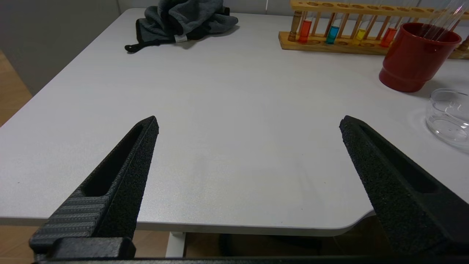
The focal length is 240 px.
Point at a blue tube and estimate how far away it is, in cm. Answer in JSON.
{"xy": [334, 28], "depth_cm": 48.4}
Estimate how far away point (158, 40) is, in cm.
48.1
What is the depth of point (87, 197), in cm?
7.4
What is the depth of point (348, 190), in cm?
25.2
